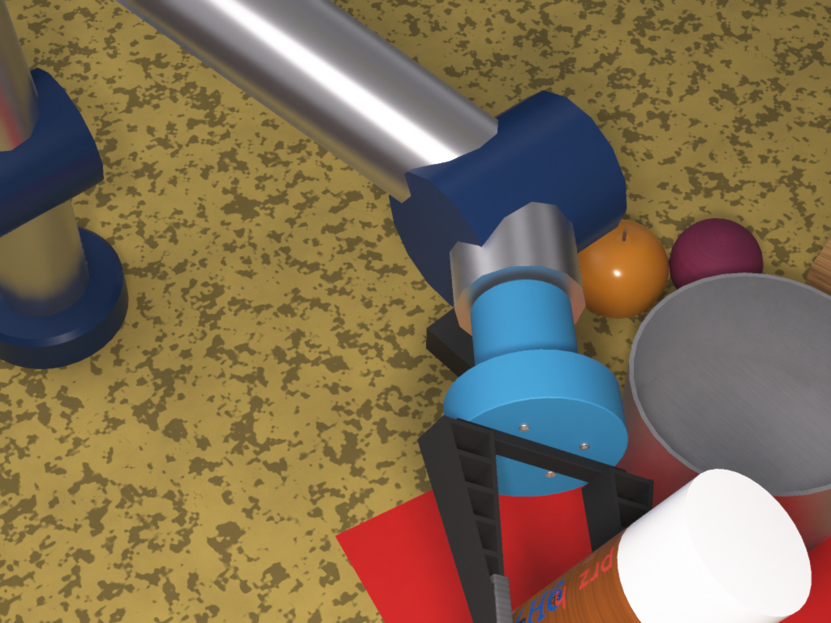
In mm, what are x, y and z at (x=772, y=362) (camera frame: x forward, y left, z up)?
(1071, -253, -36)

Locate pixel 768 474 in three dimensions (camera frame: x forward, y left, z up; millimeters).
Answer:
(1022, -239, -110)

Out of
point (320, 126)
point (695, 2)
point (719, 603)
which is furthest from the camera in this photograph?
point (695, 2)

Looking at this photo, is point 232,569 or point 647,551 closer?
point 647,551

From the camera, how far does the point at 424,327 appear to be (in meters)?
1.096

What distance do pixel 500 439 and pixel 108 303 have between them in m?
0.464

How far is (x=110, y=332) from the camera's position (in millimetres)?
1076

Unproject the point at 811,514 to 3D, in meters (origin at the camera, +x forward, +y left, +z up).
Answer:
(0.937, -0.246, -0.126)

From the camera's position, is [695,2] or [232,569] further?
[695,2]

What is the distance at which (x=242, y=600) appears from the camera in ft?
3.174

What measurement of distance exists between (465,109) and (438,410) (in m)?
0.334

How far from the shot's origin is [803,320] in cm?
102.4

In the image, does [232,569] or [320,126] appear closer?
[320,126]

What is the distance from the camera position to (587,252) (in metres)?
1.065

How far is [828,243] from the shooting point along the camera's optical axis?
1.057m

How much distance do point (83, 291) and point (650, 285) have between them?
399 millimetres

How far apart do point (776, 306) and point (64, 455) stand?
49.4 centimetres

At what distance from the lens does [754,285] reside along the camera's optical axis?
1013mm

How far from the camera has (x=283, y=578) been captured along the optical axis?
977 mm

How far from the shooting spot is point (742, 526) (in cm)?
55.9

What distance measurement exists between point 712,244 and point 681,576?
0.549 m

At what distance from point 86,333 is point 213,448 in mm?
121

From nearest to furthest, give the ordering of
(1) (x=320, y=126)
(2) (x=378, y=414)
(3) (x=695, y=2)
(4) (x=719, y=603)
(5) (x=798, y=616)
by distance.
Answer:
(4) (x=719, y=603), (1) (x=320, y=126), (5) (x=798, y=616), (2) (x=378, y=414), (3) (x=695, y=2)
